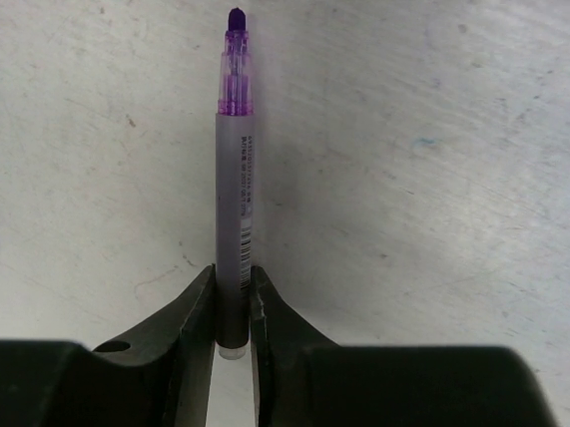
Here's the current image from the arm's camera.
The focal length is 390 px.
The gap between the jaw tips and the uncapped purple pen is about five centimetres.
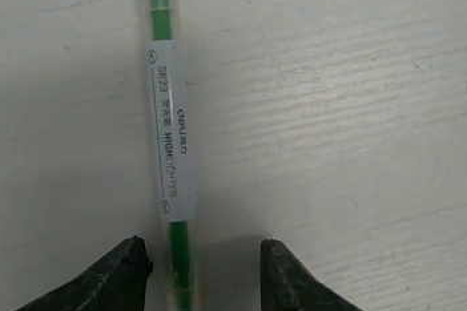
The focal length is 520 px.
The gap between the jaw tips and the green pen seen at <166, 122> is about four centimetres.
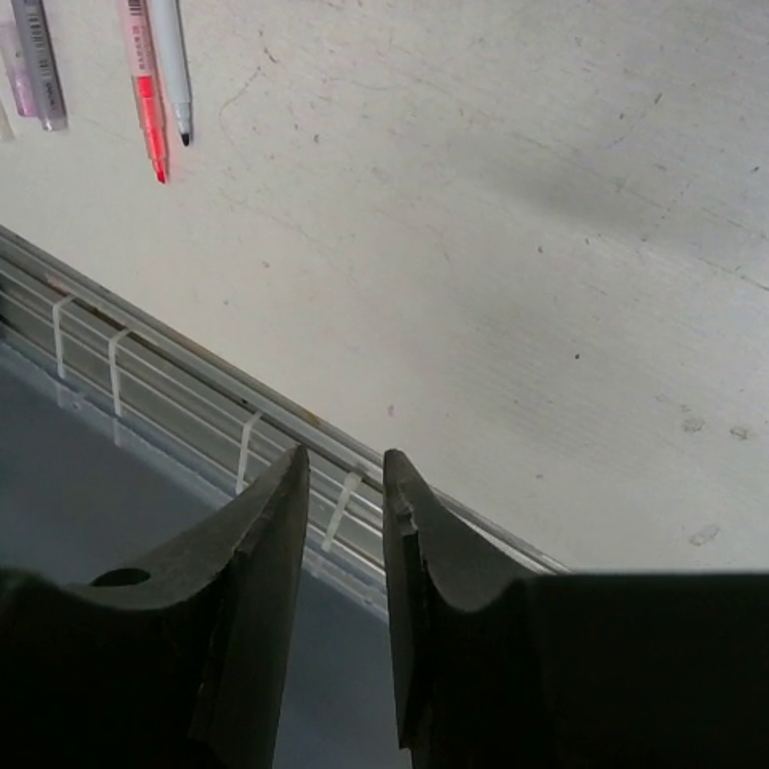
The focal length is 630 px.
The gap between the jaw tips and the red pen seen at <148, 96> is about twenty centimetres.
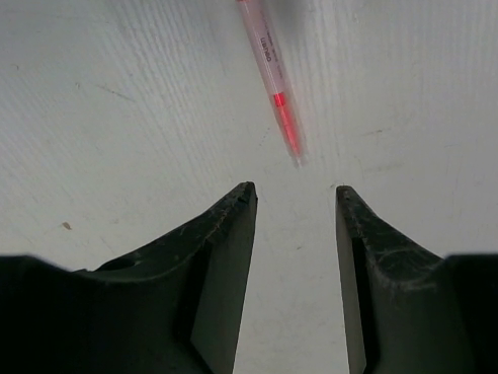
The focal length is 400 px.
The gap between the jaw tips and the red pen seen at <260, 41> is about seven centimetres.
